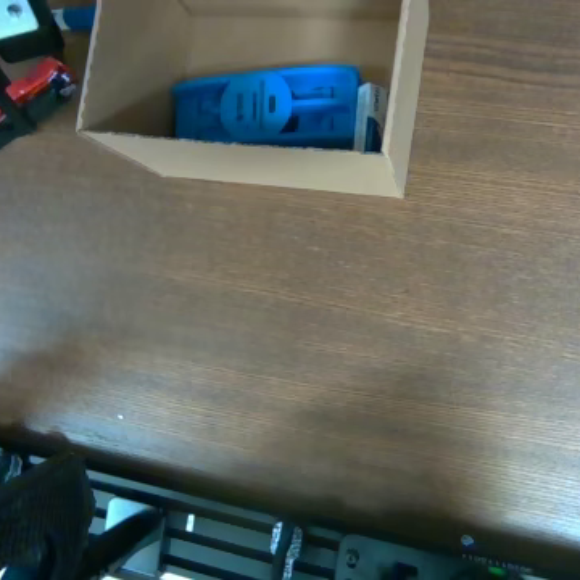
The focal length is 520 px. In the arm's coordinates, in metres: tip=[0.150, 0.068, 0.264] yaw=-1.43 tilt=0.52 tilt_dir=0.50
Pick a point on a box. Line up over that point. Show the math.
Box: at (165, 41)
Going straight down, the gripper lands at: (419, 359)
Offset right in the picture ≈ -0.189 m
Offset up in the picture ≈ 0.236 m
Picture right, in the arm's axes = (cos(yaw), sin(yaw)) = (cos(-1.43), sin(-1.43)) = (0.140, -0.990)
Picture up, in the arm's axes = (-sin(yaw), cos(yaw)) = (0.990, 0.140)
Move = offset right · picture right + offset up · picture up = -0.189 · (0.140, -0.990) + 0.236 · (0.990, 0.140) = (0.207, 0.220) m
Goal = tip + move = (0.150, 0.068) + (0.207, 0.220) = (0.357, 0.288) m
Distance to move = √(0.207² + 0.220²) = 0.302 m
Already lined up (within 0.02 m)? 0.302 ≥ 0.02, so no
